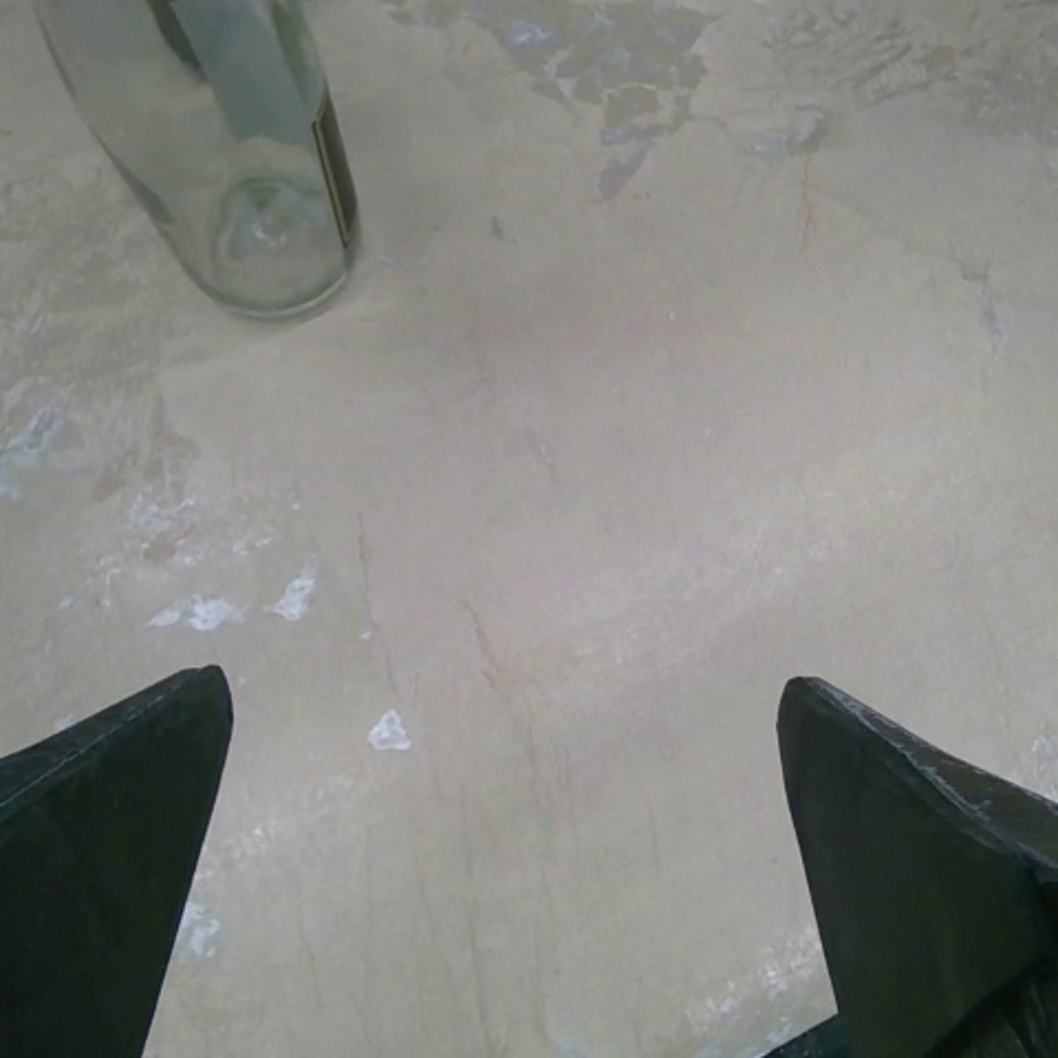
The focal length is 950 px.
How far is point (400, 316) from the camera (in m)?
0.434
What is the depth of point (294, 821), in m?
0.386
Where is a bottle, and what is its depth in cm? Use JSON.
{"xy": [197, 87], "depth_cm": 28.3}
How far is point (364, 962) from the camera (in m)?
0.376
